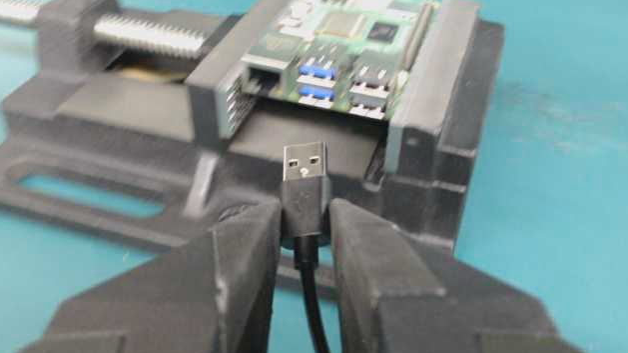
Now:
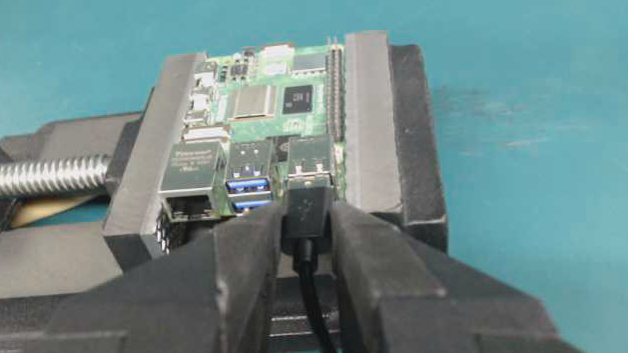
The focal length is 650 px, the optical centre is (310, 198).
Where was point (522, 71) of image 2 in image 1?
[596, 90]
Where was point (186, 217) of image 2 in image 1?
[257, 89]
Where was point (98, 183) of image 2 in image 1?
[190, 57]
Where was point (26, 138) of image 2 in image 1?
[142, 12]
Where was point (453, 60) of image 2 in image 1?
[536, 64]
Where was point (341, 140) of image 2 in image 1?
[408, 70]
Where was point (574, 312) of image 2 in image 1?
[565, 285]
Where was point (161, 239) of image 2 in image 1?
[231, 100]
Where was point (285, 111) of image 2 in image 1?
[368, 38]
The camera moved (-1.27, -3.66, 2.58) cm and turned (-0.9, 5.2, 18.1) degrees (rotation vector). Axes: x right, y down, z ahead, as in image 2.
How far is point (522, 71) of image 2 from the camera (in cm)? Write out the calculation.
In image 1: (596, 90)
Lens distortion: small
With the camera's turn undone = (596, 90) rotated by (0.9, -5.2, -18.1) degrees = (483, 11)
Parallax in y = 11 - 71 = -60 px
Pixels from centre = 11 - 198 = -187 px
Depth = (focal length * move down - pixels from centre * move ahead) / parallax = (650 * (-3.66) - (-187) * 2.58) / (-60) = (-2379 - (-482.46)) / (-60) = -1896.54 / (-60) = 31.6 cm
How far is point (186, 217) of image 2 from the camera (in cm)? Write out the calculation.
In image 1: (257, 89)
Lens distortion: small
With the camera's turn undone = (257, 89) rotated by (0.9, -5.2, -18.1) degrees = (164, 109)
Parallax in y = 109 - 217 = -108 px
Pixels from centre = 109 - 198 = -89 px
Depth = (focal length * move down - pixels from centre * move ahead) / parallax = (650 * (-3.66) - (-89) * 2.58) / (-108) = (-2379 - (-229.62)) / (-108) = -2149.38 / (-108) = 19.9 cm
